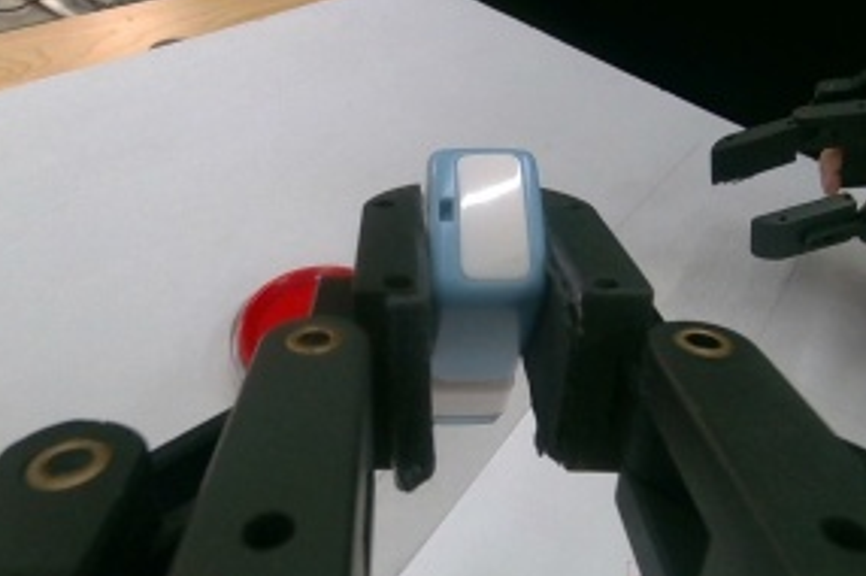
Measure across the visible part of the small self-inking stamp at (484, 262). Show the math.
True size ≈ 4.8 cm
Edges: (484, 150), (484, 419)
Size in the image = 419 - 150 = 269 px
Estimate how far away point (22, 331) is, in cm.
24.5
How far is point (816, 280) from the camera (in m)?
0.377
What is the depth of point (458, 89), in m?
0.454
